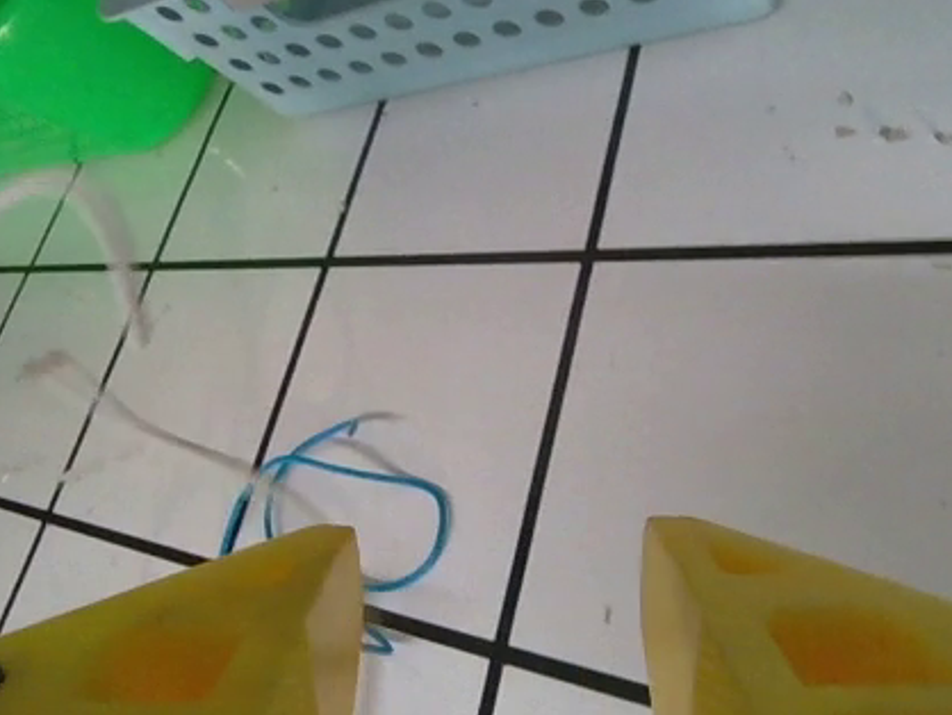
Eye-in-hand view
am I lined up on the tiles at x=456, y=360 to within 3 cm
A: Yes
B: No

B

Would a 8 cm advance of the TCP along its approach vector fall short of the tiles at x=456, y=360?
A: No
B: Yes

B

